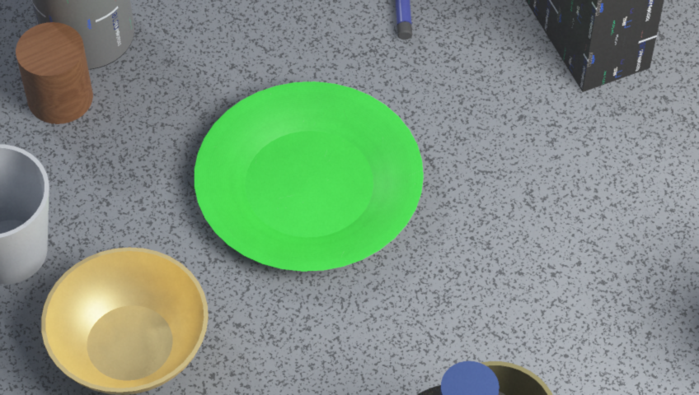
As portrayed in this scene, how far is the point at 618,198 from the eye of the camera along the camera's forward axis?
4.692ft

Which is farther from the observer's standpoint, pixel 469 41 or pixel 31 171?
pixel 469 41

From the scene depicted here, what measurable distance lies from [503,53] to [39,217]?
39.7 cm

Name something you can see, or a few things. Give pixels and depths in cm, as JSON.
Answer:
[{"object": "cylinder", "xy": [54, 72], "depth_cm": 142.0}]

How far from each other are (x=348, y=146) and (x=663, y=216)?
24.0 centimetres

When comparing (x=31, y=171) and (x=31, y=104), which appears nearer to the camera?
(x=31, y=171)

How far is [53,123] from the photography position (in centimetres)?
146.8

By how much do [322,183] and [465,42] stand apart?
17.6 cm

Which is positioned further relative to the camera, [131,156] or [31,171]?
[131,156]

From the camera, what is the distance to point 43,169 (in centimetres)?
134.9

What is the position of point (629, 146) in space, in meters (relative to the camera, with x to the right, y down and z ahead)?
(0.211, -0.039, 1.456)

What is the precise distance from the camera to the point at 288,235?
55.42 inches

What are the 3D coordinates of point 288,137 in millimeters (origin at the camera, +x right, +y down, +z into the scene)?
(-46, -45, 1457)

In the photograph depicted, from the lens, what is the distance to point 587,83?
1476 mm

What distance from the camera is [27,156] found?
135.6 cm

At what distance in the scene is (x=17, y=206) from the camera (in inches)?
55.31

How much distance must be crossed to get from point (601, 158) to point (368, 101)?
0.18 m

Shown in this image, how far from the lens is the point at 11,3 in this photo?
1.53m
